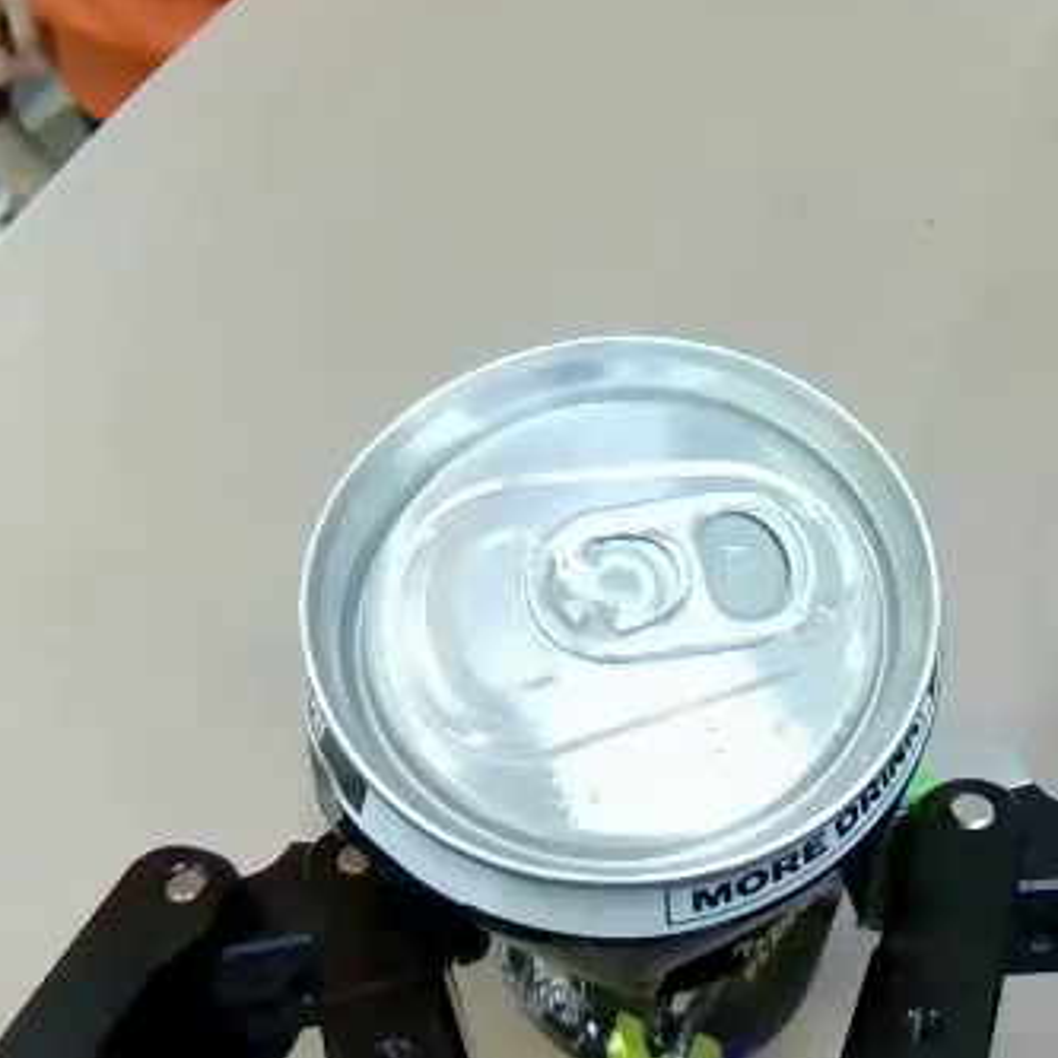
- width of the can: 60 mm
